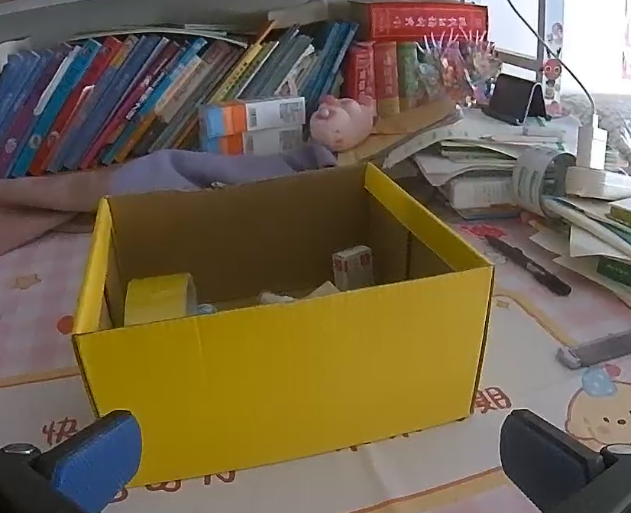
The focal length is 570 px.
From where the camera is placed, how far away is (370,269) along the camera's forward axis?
0.493 metres

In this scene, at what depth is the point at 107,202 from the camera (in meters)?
0.454

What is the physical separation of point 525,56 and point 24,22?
2.829 ft

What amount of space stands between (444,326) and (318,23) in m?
0.676

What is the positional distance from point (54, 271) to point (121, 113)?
0.974 feet

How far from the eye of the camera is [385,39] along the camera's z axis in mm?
857

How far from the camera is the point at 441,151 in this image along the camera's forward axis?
0.697m

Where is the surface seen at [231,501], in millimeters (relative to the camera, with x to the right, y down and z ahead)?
(-51, 147, 318)

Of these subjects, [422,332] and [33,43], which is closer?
[422,332]

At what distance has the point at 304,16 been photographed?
84.9 centimetres

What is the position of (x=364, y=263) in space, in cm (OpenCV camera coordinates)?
(4.1, 0.6, 48.7)

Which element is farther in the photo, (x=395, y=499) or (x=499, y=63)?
(x=499, y=63)

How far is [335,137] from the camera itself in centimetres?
77.7

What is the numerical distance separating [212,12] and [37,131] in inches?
14.48

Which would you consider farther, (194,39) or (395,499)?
(194,39)

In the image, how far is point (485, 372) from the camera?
0.420m

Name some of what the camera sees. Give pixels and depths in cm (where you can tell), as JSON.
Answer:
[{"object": "small upright carton", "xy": [354, 266], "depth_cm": 48.4}, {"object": "ruler", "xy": [613, 346], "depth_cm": 43.8}, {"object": "yellow tape roll", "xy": [158, 299], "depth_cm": 37.7}, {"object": "purple cloth", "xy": [185, 184]}, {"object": "black pen", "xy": [529, 266], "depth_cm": 55.8}, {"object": "yellow cardboard box", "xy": [284, 368], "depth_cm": 31.2}]

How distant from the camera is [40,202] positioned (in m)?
0.666
